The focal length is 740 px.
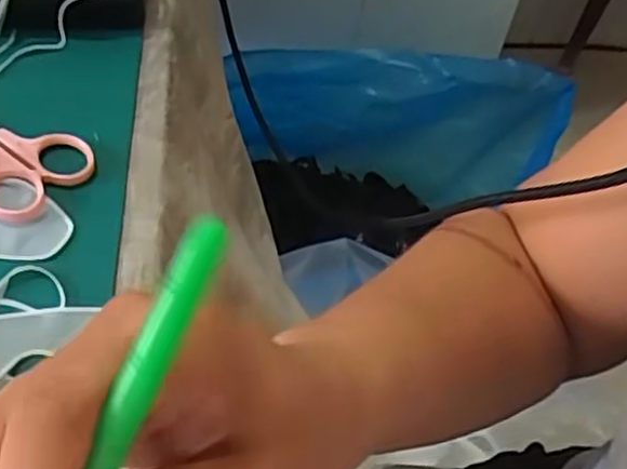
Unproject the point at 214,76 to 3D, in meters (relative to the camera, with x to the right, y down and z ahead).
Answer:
(-0.077, -0.124, 0.566)

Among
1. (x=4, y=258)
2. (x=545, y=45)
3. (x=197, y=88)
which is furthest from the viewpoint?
(x=545, y=45)

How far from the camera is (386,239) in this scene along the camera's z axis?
3.881ft

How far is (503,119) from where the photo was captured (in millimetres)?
1134

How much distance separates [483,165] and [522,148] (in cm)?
7.0

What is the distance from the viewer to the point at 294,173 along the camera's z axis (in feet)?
4.099

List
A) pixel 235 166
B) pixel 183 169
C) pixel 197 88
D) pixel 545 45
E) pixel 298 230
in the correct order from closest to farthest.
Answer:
pixel 183 169 < pixel 197 88 < pixel 235 166 < pixel 298 230 < pixel 545 45

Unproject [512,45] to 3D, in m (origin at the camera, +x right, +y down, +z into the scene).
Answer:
(0.428, -0.409, 1.609)

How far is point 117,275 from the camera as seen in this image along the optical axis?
1.107 feet

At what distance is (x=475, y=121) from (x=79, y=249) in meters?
0.895

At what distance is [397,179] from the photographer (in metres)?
1.291

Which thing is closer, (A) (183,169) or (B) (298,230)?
(A) (183,169)

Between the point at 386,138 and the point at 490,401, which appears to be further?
the point at 386,138

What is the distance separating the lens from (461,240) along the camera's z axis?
1.212 ft

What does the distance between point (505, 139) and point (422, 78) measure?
0.575 feet

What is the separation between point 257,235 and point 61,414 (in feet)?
1.455

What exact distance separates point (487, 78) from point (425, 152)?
0.178 metres

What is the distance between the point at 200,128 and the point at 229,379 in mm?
334

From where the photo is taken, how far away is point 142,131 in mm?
391

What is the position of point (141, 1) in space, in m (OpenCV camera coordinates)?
(-0.105, -0.141, 0.431)

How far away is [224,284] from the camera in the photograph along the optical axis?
0.406 meters

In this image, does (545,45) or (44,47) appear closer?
(44,47)

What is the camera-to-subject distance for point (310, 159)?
4.234ft
